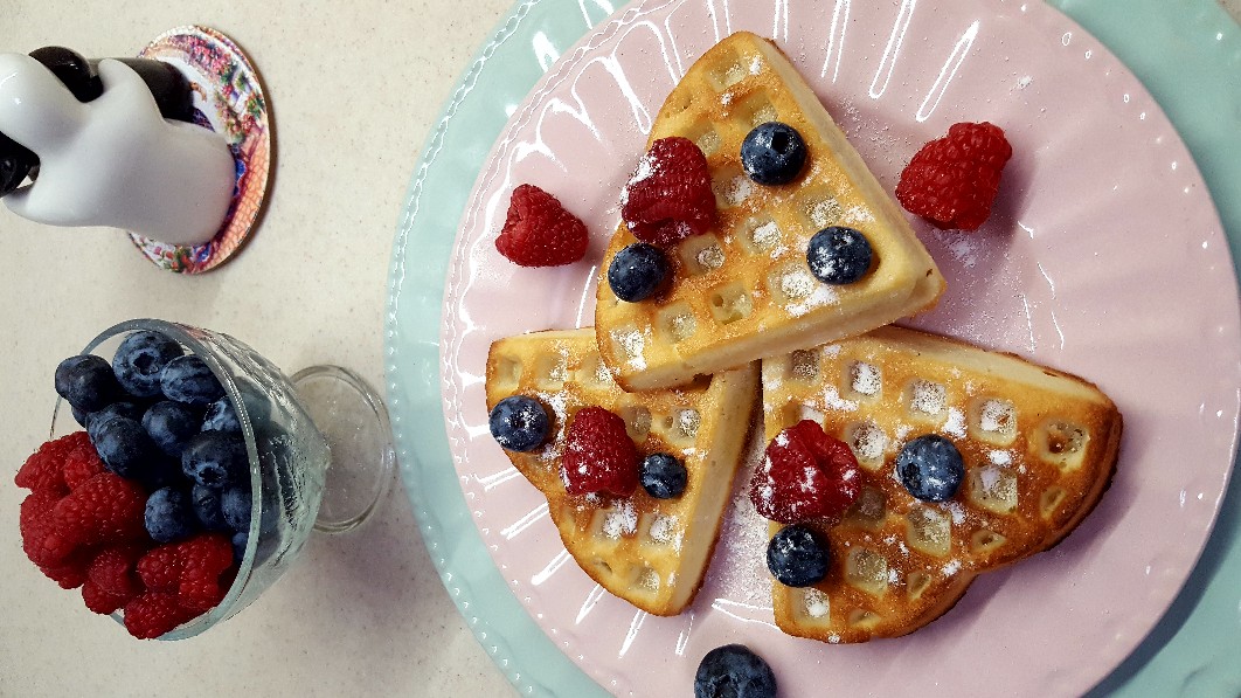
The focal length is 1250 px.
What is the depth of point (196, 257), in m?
0.368
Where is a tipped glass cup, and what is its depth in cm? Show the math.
Pixel: (284, 454)
Endpoints: (182, 324), (334, 531)
Size in pixels = sqrt((334 - 182)^2 + (531 - 324)^2) = 257 px
Real size: about 6.5 cm
Depth = focal length * real size / size in pixels = 1250 * 6.5 / 257 = 31.6 cm
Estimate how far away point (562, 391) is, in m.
0.290
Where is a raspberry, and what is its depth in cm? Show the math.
Pixel: (805, 476)
Endpoints: (749, 496), (857, 458)
Size in pixels = sqrt((857 - 749)^2 + (496 - 458)^2) = 114 px
Real size: about 2.3 cm
Depth = focal length * real size / size in pixels = 1250 * 2.3 / 114 = 25.2 cm
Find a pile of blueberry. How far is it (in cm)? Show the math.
Pixel: (165, 435)
Endpoints: (96, 356), (244, 546)
Size in pixels = sqrt((244 - 96)^2 + (546 - 356)^2) = 241 px
Real size: about 5.7 cm
Depth = focal length * real size / size in pixels = 1250 * 5.7 / 241 = 29.6 cm
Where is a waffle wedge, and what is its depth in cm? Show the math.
Pixel: (996, 498)
Endpoints: (772, 591), (1084, 381)
Size in pixels = sqrt((1084 - 772)^2 + (591 - 381)^2) = 376 px
Real size: about 7.7 cm
Depth = focal length * real size / size in pixels = 1250 * 7.7 / 376 = 25.6 cm
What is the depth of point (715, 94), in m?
0.273
